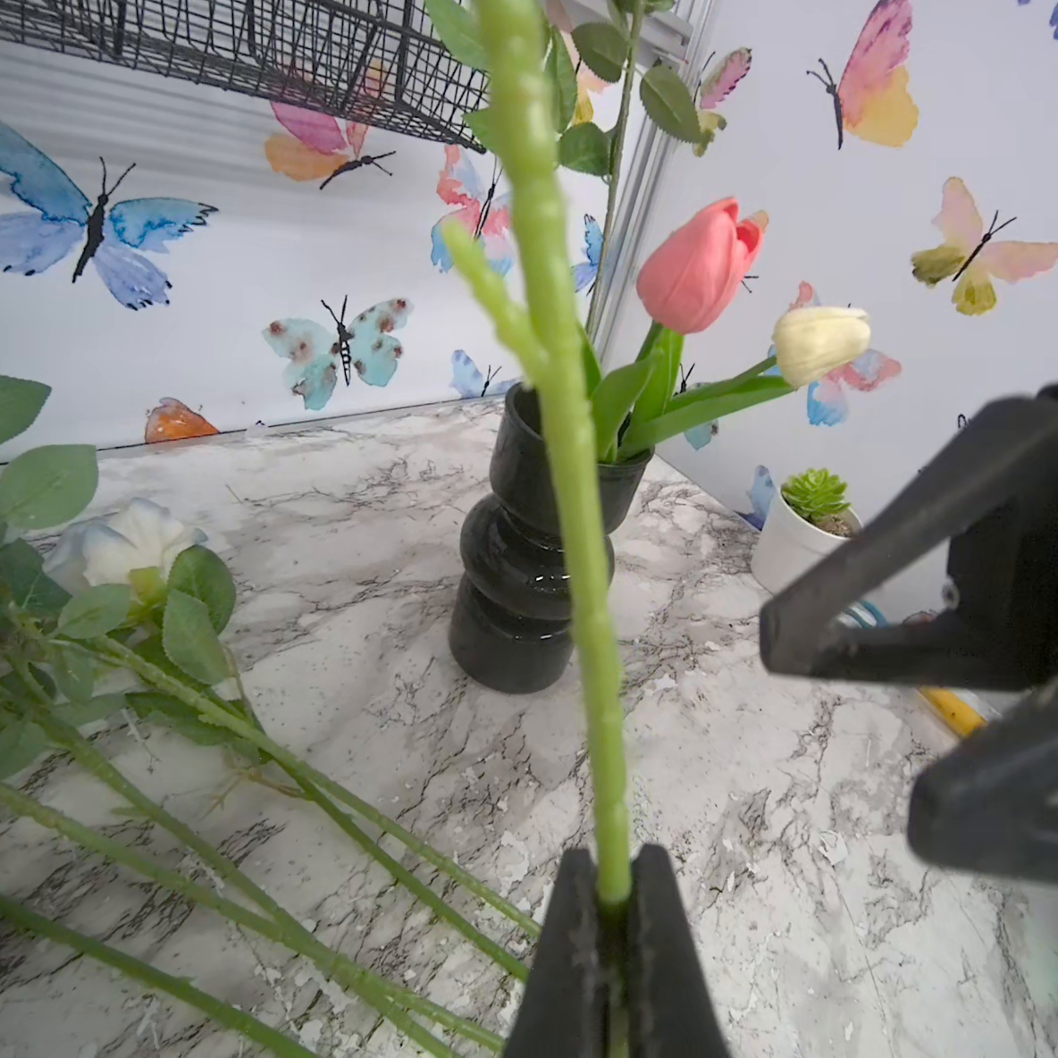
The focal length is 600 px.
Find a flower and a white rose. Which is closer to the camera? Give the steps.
Flower: pixel (697, 266), depth ≈ 20.4 cm
White rose: pixel (137, 538), depth ≈ 34.0 cm
Comparison: 20.4 < 34.0
Closer to the camera: flower
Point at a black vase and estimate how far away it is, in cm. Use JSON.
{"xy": [512, 594], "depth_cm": 36.3}
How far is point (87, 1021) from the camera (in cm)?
23.2
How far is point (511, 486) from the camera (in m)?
0.336
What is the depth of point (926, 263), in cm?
61.0
